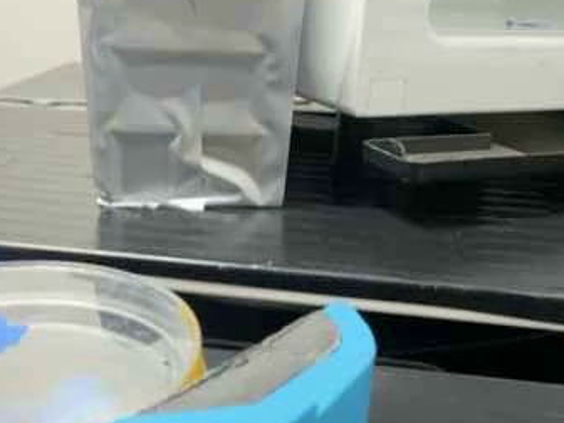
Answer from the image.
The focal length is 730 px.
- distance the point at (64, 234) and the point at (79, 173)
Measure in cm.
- 9.2 cm
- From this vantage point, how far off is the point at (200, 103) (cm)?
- 32.7 cm
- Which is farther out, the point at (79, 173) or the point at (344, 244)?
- the point at (79, 173)
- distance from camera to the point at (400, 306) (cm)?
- 26.9 cm
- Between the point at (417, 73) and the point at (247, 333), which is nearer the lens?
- the point at (247, 333)
